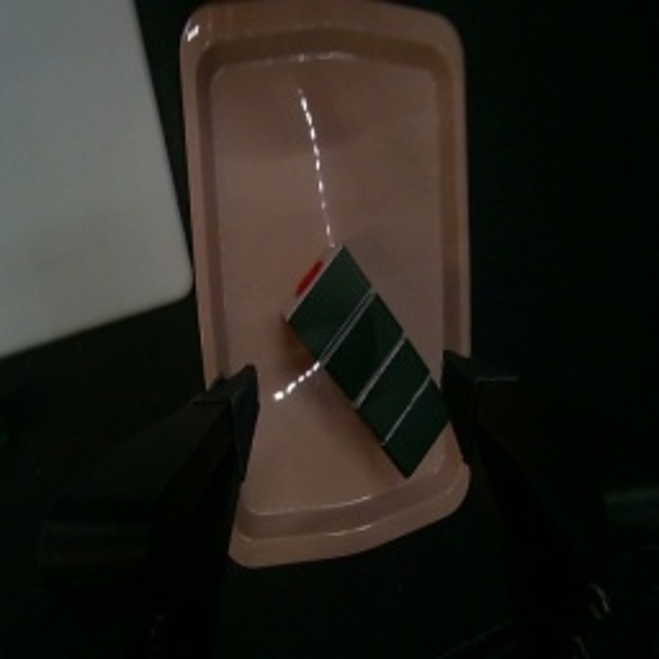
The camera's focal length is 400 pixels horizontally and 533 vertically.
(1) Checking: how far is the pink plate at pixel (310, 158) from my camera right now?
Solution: Maybe 8.5 inches.
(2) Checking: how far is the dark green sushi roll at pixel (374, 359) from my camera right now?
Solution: Maybe 7.8 inches.
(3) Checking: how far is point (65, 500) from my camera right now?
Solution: Maybe 2.9 inches.
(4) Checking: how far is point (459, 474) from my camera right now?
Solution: Maybe 9.6 inches.
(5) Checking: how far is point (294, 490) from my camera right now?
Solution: Maybe 9.3 inches.
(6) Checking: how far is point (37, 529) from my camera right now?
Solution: Maybe 8.1 inches.
